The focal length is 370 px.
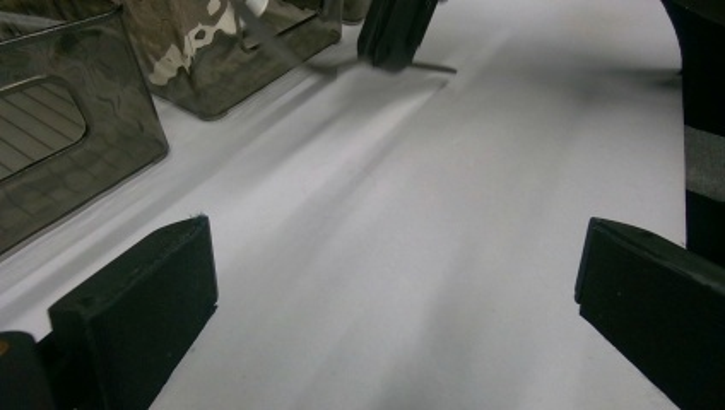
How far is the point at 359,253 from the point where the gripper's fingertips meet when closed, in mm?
63

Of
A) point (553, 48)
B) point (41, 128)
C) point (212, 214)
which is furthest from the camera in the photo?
point (553, 48)

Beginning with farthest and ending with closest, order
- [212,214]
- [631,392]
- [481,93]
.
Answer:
1. [481,93]
2. [212,214]
3. [631,392]

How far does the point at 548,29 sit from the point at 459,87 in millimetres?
163

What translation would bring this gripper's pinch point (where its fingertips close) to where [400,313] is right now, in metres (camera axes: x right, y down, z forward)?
(0.006, 0.038, 0.042)

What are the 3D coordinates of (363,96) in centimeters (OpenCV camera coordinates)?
(0.0, -7.7, 26.1)

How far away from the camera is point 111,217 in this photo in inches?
6.97

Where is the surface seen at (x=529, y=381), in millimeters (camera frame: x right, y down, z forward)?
(63, 67, 139)

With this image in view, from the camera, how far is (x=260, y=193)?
0.638ft

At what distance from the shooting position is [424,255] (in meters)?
0.175

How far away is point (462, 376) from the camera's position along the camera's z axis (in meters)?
0.139

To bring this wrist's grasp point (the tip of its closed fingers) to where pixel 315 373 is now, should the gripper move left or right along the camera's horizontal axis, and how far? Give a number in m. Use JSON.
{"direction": "left", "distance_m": 0.027}

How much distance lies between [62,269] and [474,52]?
321 millimetres

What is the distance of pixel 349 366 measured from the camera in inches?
5.47

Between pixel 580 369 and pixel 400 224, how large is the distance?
0.096 metres

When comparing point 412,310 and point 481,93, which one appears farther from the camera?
point 481,93

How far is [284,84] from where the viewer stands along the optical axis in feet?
0.867

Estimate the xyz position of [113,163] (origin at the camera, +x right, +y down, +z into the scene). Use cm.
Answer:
(-12.3, -2.1, 18.2)

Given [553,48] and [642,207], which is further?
[553,48]

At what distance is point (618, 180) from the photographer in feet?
0.725

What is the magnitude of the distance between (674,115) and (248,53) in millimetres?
307

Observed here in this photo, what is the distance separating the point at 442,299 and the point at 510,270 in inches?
1.50

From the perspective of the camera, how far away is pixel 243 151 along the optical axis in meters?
0.215

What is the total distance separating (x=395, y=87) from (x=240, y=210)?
0.494 ft

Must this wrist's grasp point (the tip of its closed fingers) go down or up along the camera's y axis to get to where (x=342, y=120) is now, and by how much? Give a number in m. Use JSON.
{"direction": "up", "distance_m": 0.063}

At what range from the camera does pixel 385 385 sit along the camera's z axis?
136 mm

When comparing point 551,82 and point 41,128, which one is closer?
point 41,128
